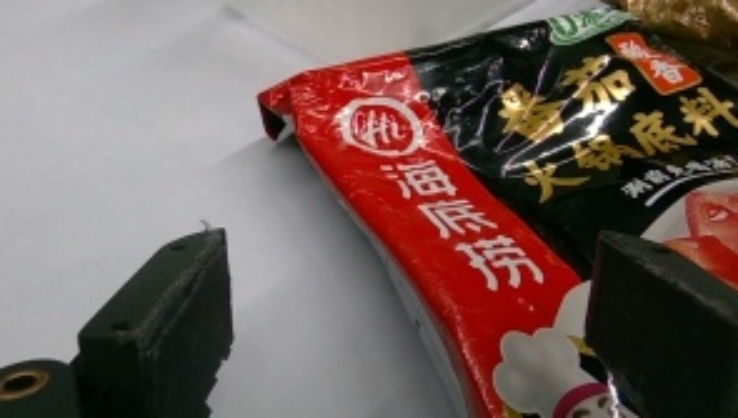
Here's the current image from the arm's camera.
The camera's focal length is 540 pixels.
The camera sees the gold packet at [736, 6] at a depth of 7.7 inches.
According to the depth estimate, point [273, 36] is 10.6 inches from the camera.
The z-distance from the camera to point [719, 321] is 2.6 inches.
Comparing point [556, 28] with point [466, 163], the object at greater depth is point [556, 28].
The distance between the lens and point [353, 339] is 5.9 inches.
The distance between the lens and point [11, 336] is 6.0 inches.
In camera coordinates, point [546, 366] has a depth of 4.3 inches.
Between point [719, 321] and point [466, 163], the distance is 4.2 inches.
